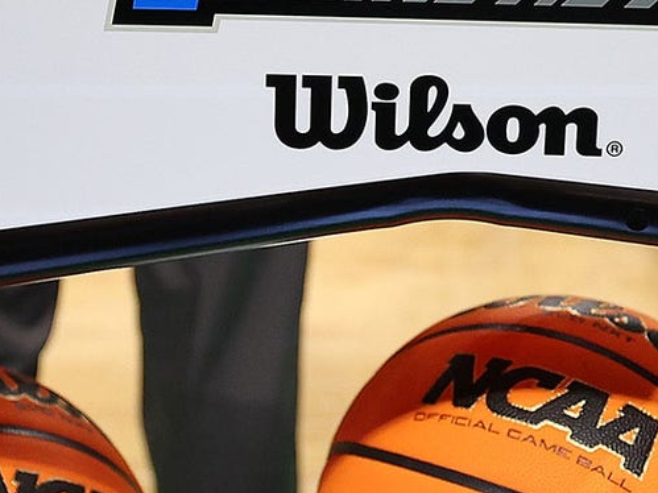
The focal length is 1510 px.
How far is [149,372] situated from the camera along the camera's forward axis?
4.66 ft

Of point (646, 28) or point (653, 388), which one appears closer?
point (646, 28)

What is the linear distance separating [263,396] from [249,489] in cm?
8

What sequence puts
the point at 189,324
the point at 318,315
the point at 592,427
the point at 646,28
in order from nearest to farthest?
the point at 646,28, the point at 592,427, the point at 189,324, the point at 318,315

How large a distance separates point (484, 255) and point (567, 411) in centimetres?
148

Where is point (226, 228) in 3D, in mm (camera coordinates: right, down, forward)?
(-48, -8, 719)

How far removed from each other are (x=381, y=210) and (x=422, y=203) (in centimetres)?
2

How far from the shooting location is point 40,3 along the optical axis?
664 mm

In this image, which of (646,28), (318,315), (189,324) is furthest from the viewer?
(318,315)

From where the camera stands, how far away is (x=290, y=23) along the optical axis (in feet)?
2.17

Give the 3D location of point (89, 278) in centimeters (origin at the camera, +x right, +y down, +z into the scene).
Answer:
(-35, 5, 227)

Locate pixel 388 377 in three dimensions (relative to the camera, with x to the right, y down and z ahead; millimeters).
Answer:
(32, 71, 825)

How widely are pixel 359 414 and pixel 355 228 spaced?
140mm

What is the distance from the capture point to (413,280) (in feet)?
7.21

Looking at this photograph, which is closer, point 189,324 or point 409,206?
point 409,206

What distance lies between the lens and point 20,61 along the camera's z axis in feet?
2.21

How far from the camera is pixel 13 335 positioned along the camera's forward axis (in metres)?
1.43

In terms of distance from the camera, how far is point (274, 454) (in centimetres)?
137

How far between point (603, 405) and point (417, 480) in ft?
0.34

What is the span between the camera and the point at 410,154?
26.6 inches

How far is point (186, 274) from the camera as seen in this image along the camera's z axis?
53.9 inches

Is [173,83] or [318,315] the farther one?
[318,315]

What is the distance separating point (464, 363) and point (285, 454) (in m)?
0.59
